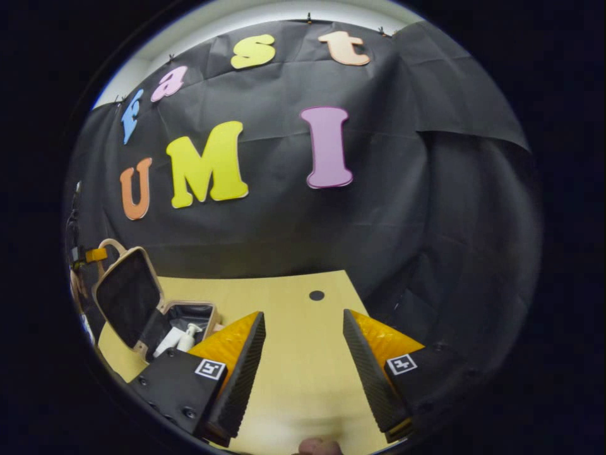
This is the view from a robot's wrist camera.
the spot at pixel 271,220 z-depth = 78.2 centimeters
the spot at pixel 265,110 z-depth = 64.3 centimeters
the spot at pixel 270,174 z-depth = 72.4 centimeters
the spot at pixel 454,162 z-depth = 64.2 centimeters
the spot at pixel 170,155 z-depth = 67.4 centimeters
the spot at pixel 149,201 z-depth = 72.6 centimeters
